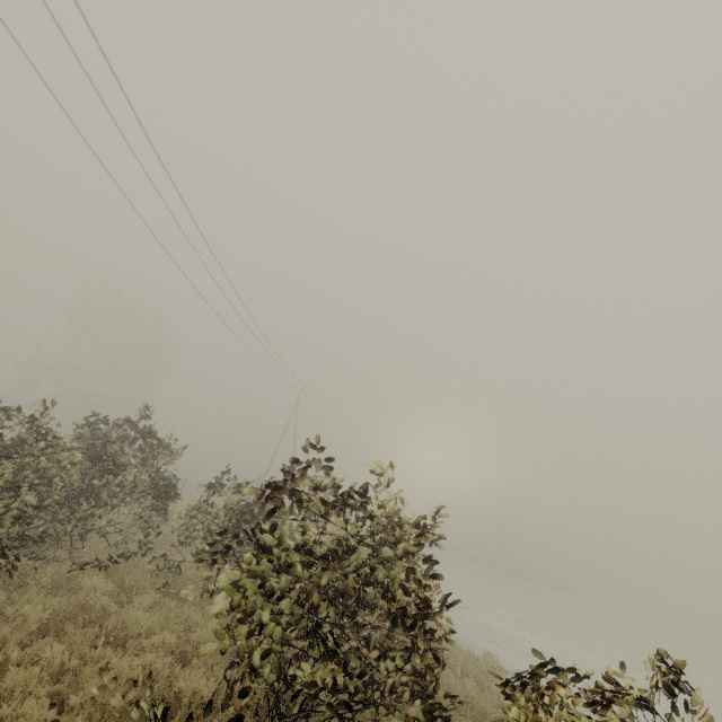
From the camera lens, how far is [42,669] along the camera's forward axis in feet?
16.1

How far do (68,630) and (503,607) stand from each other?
90.0ft

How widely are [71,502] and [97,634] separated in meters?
4.43

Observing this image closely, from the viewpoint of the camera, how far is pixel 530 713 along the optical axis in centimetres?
277

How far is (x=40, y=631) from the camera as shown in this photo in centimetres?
571

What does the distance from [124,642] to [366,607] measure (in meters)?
4.42

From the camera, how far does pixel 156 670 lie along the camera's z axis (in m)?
5.25

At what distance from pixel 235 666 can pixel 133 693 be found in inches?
42.3

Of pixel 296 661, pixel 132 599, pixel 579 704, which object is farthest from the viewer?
pixel 132 599

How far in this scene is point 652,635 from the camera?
111ft

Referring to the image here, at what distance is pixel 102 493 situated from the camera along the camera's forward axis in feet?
26.5

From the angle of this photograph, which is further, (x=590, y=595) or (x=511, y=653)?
(x=590, y=595)

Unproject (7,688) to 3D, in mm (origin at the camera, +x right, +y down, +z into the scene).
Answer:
(-4225, 3915, 4312)

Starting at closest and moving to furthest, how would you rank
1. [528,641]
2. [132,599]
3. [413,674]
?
[413,674], [132,599], [528,641]

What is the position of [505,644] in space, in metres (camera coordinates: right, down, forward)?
(5.84, 11.44, 14.55)

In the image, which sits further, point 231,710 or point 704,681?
point 704,681

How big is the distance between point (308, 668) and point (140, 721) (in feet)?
9.55

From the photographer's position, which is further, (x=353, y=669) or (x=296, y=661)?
(x=296, y=661)

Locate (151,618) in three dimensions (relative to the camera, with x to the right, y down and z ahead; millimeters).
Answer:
(-3607, 4443, 6223)

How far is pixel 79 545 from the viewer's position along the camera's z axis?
954cm
